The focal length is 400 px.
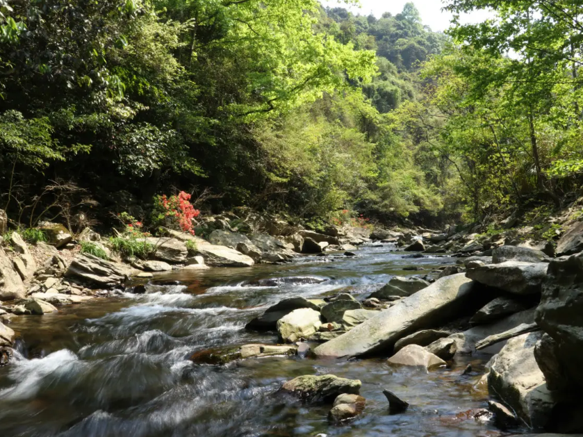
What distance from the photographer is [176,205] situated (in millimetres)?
14305

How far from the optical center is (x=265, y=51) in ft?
58.4

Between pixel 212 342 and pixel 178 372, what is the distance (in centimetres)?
107

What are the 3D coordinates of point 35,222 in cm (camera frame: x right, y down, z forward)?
(-703, 11, 1115)

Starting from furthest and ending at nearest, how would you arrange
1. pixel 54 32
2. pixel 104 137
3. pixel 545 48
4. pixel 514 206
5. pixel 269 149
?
pixel 269 149, pixel 514 206, pixel 104 137, pixel 545 48, pixel 54 32

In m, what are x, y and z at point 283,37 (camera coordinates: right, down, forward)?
(-0.33, -7.82, 17.38)

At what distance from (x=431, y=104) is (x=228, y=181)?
13.7m

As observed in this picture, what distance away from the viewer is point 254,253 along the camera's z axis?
14240mm

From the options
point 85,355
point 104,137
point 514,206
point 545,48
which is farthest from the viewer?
point 514,206

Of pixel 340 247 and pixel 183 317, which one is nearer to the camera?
pixel 183 317

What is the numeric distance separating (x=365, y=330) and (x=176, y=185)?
14338mm

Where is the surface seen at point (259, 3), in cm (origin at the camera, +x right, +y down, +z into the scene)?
(-144, -969, 1814)

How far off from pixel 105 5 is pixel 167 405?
645cm

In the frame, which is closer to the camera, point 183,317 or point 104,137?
point 183,317

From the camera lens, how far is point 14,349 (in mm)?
4951

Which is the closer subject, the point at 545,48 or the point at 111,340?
the point at 111,340

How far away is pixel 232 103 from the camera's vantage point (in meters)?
17.2

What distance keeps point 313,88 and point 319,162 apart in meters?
5.57

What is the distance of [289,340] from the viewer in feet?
17.1

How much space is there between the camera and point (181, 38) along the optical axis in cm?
1708

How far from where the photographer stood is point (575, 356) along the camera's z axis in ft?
7.61

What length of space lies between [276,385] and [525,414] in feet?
6.86

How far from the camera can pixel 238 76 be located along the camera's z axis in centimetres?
1799
